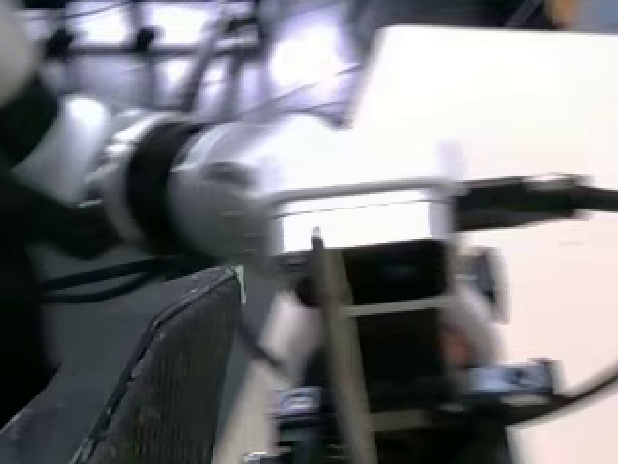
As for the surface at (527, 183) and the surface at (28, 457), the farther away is the surface at (527, 183).
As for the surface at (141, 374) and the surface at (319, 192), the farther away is the surface at (319, 192).
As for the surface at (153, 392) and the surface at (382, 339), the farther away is the surface at (382, 339).
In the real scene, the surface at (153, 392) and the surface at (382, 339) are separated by 12 cm, point to point.
